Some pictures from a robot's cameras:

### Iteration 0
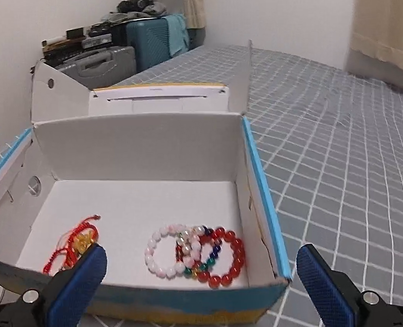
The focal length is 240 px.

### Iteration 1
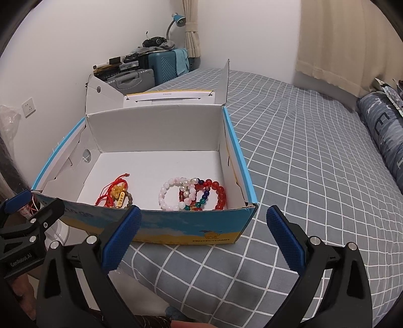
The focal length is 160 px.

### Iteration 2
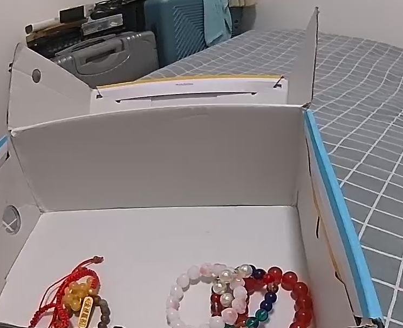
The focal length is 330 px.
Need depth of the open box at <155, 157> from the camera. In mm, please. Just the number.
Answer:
349
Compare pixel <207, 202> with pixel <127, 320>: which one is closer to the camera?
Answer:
pixel <127, 320>
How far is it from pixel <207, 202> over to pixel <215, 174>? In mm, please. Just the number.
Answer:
38
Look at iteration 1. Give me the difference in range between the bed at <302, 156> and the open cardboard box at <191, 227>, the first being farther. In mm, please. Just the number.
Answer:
222
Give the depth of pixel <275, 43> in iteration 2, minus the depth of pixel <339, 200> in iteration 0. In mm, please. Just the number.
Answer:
800
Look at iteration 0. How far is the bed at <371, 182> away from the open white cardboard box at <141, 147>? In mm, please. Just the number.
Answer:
438
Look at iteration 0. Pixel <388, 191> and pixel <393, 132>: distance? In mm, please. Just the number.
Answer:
396
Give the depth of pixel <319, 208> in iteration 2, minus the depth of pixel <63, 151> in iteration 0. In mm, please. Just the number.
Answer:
-122
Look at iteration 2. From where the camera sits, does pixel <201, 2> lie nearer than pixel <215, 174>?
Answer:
No.
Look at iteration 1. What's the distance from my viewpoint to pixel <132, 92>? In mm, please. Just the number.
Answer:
826
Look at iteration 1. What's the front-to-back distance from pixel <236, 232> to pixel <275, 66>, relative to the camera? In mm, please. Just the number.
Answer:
757
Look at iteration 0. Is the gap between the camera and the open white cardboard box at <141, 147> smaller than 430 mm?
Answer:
Yes.
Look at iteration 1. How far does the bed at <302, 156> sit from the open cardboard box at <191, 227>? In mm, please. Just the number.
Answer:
380
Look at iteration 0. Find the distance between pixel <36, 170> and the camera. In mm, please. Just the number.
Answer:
322
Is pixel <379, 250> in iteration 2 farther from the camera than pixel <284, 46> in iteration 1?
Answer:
No.
